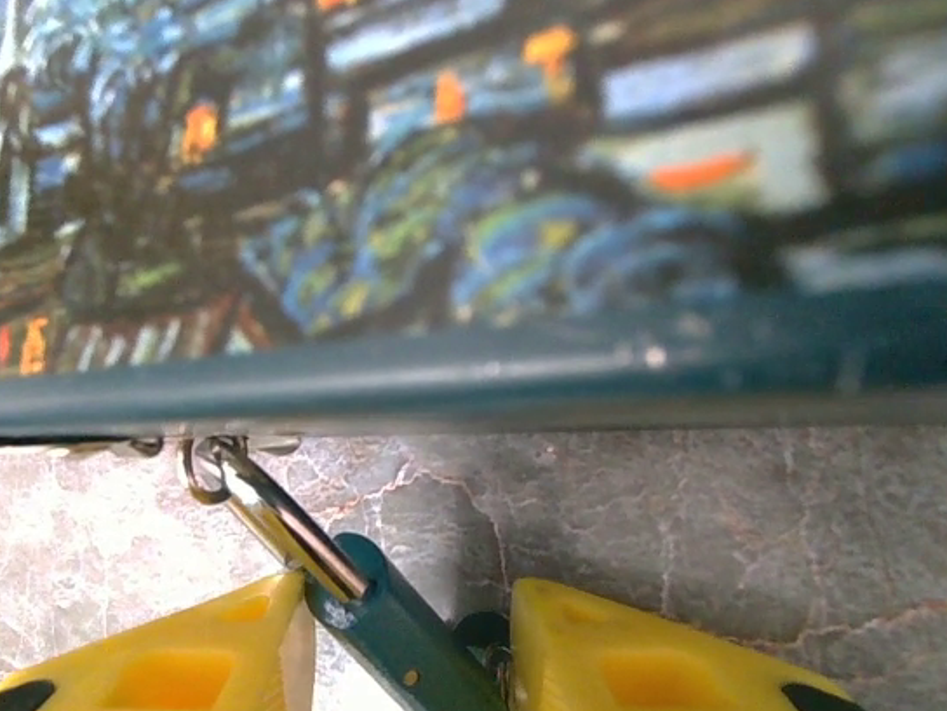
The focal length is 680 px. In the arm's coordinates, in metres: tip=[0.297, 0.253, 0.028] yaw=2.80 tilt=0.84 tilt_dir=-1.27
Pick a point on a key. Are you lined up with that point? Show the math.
Key: at (347, 588)
Where the gripper would land if lowered vertically: (418, 611)
Offset right in the picture: about -0.001 m
Offset up in the picture: about 0.005 m
Picture right, in the arm's axes = (cos(yaw), sin(yaw)) = (cos(2.80), sin(2.80)) = (-0.942, 0.335)
Picture up, in the arm's axes = (-sin(yaw), cos(yaw)) = (-0.335, -0.942)
Move = offset right * picture right + offset up * picture up = -0.001 * (-0.942, 0.335) + 0.005 * (-0.335, -0.942) = (-0.001, -0.005) m
Goal = tip + move = (0.297, 0.253) + (-0.001, -0.005) = (0.296, 0.248) m
Distance to move = sqrt((-0.001)^2 + (-0.005)^2) = 0.005 m
Lined up (within 0.02 m)? 0.005 < 0.02, so yes
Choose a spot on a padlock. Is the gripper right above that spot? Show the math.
Padlock: at (413, 654)
Where the gripper would land if lowered vertically: (418, 611)
Offset right in the picture: about 0.004 m
Offset up in the picture: about -0.003 m
Picture right, in the arm's axes = (cos(yaw), sin(yaw)) = (cos(2.80), sin(2.80)) = (-0.942, 0.335)
Picture up, in the arm's axes = (-sin(yaw), cos(yaw)) = (-0.335, -0.942)
Move = offset right * picture right + offset up * picture up = 0.004 * (-0.942, 0.335) + (-0.003) * (-0.335, -0.942) = (-0.003, 0.004) m
Goal = tip + move = (0.297, 0.253) + (-0.003, 0.004) = (0.294, 0.257) m
Distance to move = sqrt((-0.003)^2 + 0.004^2) = 0.005 m
Lined up (within 0.02 m)? 0.005 < 0.02, so yes
